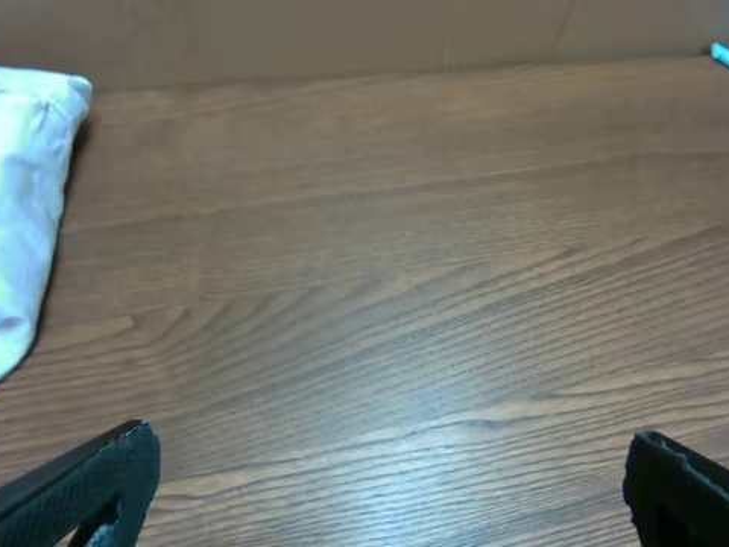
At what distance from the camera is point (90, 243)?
0.400 metres

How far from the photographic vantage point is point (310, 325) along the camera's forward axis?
37.3cm

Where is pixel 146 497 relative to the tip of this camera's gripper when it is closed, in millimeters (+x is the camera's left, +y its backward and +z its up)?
(46, 0, -8)

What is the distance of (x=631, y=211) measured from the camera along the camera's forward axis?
45.6 cm

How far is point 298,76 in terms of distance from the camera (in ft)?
1.713

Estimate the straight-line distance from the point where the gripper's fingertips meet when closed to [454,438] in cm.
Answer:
25.8

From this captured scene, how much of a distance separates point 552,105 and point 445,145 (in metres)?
0.147

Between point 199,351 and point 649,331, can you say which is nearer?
point 199,351

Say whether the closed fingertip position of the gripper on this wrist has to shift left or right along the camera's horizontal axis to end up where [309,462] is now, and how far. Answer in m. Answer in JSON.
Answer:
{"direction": "left", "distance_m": 0.040}

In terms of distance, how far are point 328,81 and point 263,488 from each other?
40.2 cm

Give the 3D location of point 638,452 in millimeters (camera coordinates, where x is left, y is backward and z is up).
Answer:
(-51, -89, -33)

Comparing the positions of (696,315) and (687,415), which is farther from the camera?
(696,315)

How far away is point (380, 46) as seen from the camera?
0.511 m

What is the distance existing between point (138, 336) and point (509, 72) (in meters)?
0.473

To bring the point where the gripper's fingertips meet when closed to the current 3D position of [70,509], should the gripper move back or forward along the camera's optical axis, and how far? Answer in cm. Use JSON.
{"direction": "back", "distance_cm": 2.1}

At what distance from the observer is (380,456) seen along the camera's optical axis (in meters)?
0.325

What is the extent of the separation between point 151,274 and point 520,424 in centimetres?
29.7

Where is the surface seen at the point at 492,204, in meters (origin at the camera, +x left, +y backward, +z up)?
(-0.119, -0.449, 0.064)

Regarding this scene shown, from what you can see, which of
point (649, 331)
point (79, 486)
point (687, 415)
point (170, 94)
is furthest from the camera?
point (170, 94)

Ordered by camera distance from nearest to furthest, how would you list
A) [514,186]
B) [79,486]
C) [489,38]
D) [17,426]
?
[79,486], [17,426], [514,186], [489,38]

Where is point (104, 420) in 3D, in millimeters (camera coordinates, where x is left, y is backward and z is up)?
(168, -328, -95)

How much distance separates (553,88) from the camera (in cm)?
55.0

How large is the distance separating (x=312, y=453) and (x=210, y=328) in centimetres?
11.8

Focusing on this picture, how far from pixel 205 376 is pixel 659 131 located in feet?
1.717

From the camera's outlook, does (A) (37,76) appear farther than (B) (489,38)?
No

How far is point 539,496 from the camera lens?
31.7 centimetres

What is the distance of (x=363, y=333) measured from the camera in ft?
1.220
